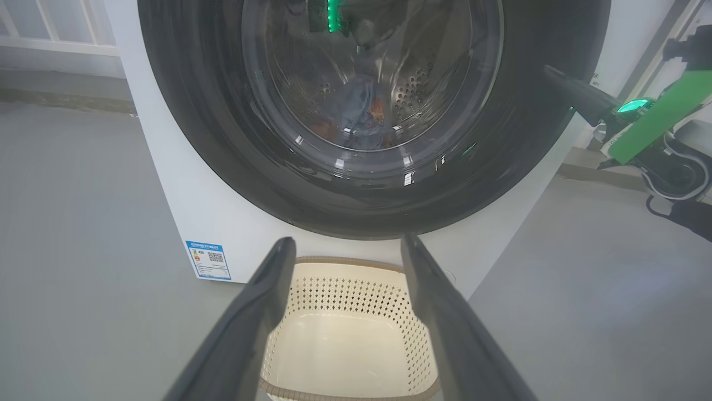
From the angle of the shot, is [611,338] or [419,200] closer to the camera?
[419,200]

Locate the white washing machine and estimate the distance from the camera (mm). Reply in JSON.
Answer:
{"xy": [184, 177], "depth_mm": 403}

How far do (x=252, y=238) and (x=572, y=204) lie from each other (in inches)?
48.04

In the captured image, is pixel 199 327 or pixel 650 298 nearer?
pixel 199 327

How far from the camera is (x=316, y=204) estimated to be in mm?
394

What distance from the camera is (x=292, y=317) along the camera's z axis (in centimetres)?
53.2

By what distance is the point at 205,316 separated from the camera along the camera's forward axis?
0.518 meters

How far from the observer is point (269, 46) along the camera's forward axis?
0.320 meters

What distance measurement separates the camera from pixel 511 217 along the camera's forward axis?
444 mm

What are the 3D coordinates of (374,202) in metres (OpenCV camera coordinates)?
(0.027, 0.011, 0.396)

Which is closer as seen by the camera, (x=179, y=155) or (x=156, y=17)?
(x=156, y=17)

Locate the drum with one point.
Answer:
[415,92]

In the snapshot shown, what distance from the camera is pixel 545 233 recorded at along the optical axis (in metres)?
0.893

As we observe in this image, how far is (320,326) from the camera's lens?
53.8cm

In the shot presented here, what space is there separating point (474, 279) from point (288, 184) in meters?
0.415

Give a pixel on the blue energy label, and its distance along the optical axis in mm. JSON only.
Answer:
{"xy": [209, 260], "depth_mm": 516}

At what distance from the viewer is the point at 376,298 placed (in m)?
0.540

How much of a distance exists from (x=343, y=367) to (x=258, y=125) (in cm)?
43.2

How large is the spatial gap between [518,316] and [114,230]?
0.984 metres

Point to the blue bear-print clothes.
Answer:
(358, 109)

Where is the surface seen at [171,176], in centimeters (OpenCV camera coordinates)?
(-27.8, -2.8, 40.3)
